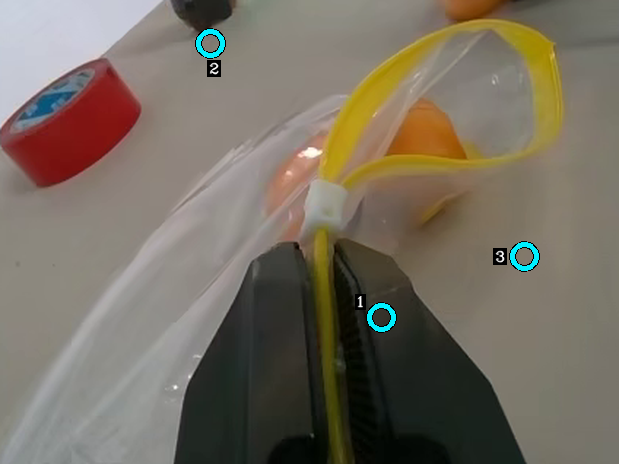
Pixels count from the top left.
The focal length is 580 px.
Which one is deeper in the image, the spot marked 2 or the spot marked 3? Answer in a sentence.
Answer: Of the pair the spot marked 3 and the spot marked 2, the one farther out is the spot marked 2.
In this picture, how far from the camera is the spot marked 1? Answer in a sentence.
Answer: The z-distance from the camera to the spot marked 1 is 7.3 cm.
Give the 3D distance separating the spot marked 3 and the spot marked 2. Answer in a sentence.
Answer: The spot marked 2 lies at a distance from the spot marked 3 of about 38.4 cm.
